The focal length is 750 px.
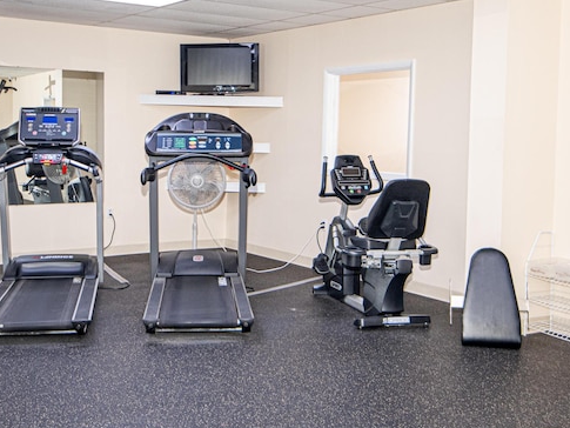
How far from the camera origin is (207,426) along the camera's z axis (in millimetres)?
3775

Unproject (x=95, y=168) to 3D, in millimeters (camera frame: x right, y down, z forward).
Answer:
(-1639, -392, 6556)

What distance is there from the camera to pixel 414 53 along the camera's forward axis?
6835mm

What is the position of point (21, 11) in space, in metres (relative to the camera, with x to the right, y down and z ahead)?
(-2.60, -2.01, 7.47)

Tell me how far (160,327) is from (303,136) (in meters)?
3.51

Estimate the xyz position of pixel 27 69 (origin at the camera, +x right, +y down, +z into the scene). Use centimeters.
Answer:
(-274, -154, 806)

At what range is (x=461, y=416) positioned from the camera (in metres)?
3.95

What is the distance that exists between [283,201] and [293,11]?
235cm

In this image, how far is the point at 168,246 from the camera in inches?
359

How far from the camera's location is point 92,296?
5819 mm

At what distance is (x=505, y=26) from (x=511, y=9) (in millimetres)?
120

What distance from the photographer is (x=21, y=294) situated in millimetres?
5889

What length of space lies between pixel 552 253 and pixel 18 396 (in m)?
3.95

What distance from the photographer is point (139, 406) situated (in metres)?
4.05

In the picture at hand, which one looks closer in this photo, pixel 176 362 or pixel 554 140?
pixel 176 362

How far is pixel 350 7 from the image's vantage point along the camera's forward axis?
6.82 metres

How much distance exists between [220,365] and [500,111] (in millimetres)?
2688

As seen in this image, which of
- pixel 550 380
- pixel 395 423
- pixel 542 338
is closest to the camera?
pixel 395 423

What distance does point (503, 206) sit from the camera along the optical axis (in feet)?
18.0

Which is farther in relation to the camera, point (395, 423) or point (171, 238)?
point (171, 238)

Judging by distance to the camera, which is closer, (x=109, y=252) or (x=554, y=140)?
(x=554, y=140)

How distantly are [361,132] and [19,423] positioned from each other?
17.4ft

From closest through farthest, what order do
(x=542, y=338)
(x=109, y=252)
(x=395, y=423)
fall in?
(x=395, y=423)
(x=542, y=338)
(x=109, y=252)
